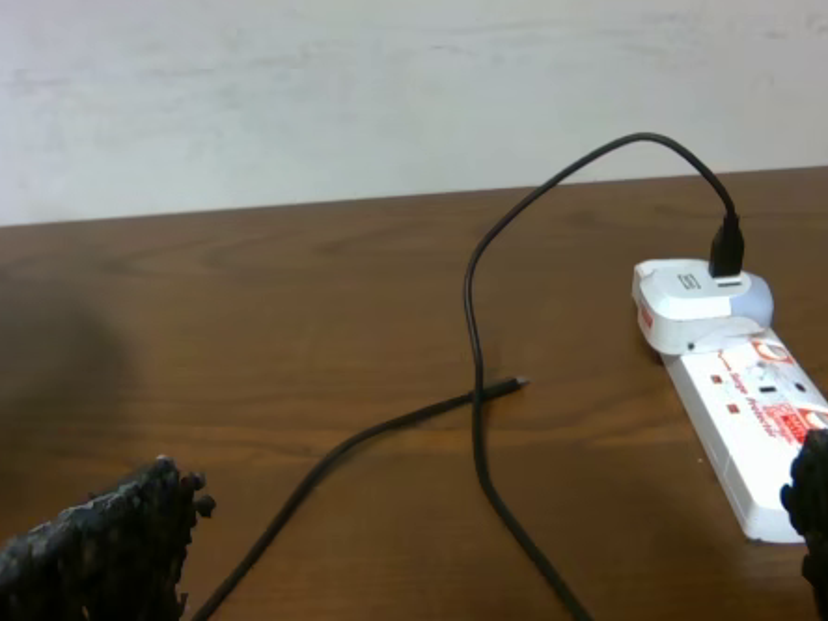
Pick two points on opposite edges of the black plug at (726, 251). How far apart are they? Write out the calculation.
Physical size ≈ 3.4 cm
Opposite edges: (726, 215), (726, 276)
Size in the image = 276 - 215 = 61 px
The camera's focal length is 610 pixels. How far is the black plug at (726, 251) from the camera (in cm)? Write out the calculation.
Depth = focal length * physical size / size in the image = 610 * 3.4 / 61 = 34.0 cm
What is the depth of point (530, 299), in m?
0.44
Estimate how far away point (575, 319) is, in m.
0.41
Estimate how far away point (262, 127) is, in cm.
57.8
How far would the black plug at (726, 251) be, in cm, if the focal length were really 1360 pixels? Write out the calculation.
Depth = focal length * physical size / size in the image = 1360 * 3.4 / 61 = 75.8 cm
